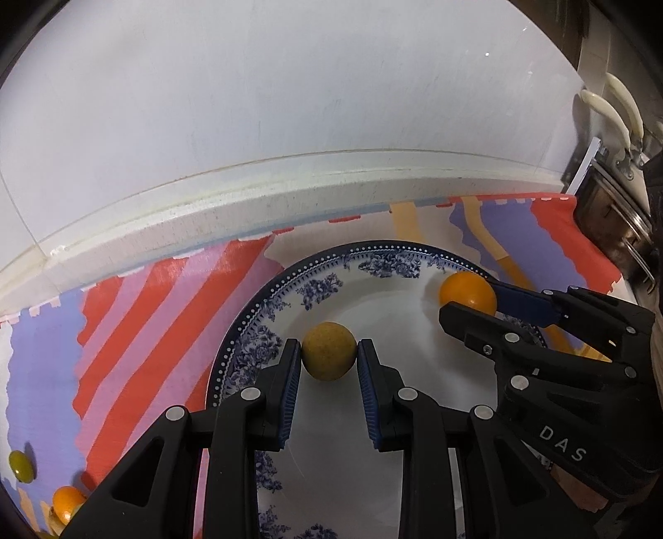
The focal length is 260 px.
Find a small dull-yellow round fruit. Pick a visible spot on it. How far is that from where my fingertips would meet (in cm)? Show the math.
Where the fingertips would meet: at (328, 348), depth: about 13.1 cm
Small dull-yellow round fruit: at (327, 345), depth: about 11.2 cm
Ahead = object depth - fingertip depth = 11.2 - 13.1 = -1.9 cm
Right of the fingertips: about 0.0 cm
Down from the fingertips: about -0.6 cm
Straight-line distance = sqrt(ahead^2 + right^2 + down^2) = sqrt((-1.9)^2 + 0.0^2 + (-0.6)^2) = 2.0 cm
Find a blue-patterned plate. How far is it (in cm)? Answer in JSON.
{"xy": [327, 485], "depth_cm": 9.2}
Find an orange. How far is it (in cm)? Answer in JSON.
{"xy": [468, 289], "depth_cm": 12.7}
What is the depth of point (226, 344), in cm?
12.3
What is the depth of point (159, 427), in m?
0.054
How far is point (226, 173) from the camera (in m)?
0.151
